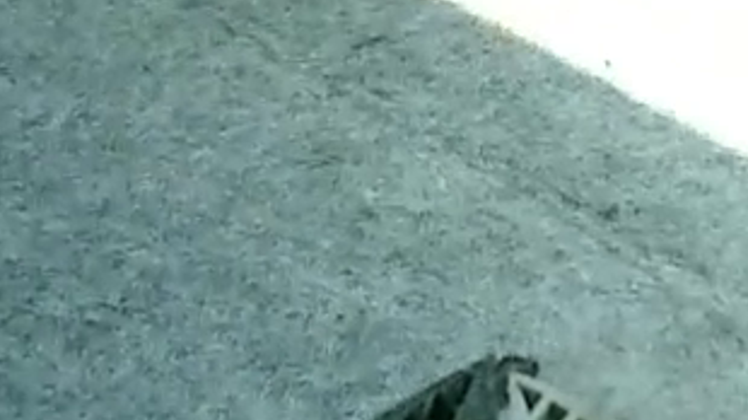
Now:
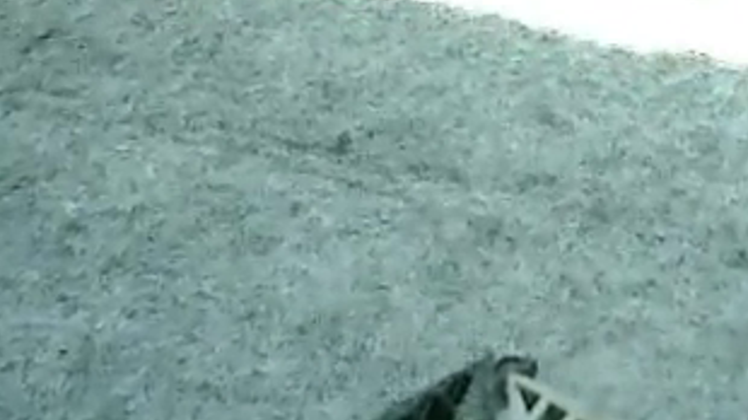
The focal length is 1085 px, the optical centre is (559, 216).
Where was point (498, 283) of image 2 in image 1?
[722, 377]
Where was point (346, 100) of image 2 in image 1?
[622, 174]
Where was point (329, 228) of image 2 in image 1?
[584, 282]
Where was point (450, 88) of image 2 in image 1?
[714, 190]
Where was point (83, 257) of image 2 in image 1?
[371, 241]
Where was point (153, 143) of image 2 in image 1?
[448, 161]
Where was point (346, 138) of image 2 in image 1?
[615, 208]
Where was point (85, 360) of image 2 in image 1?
[357, 330]
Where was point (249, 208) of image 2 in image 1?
[520, 243]
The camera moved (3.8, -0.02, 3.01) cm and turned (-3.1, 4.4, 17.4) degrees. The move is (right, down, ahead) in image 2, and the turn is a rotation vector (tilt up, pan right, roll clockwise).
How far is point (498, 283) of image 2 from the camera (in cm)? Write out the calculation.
In image 1: (722, 377)
Lens distortion: small
Corrected for the turn = (722, 377) rotated by (3.1, -4.4, -17.4) degrees = (669, 274)
Disparity in x = 669 - 498 = 171 px
Pixels from centre = 669 - 559 = 110 px
Depth = (focal length × move right - pixels from centre × move ahead) / disparity = (1085 × 3.8 - 110 × 3.01) / 171 = (4123 - 331.1) / 171 = 3791.9 / 171 = 22.2 cm
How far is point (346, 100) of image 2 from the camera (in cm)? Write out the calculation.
In image 1: (622, 174)
Lens distortion: small
Corrected for the turn = (622, 174) rotated by (3.1, -4.4, -17.4) degrees = (516, 112)
Disparity in x = 516 - 346 = 170 px
Pixels from centre = 516 - 559 = -43 px
Depth = (focal length × move right - pixels from centre × move ahead) / disparity = (1085 × 3.8 - (-43) × 3.01) / 170 = (4123 - (-129.43)) / 170 = 4252.43 / 170 = 25.0 cm
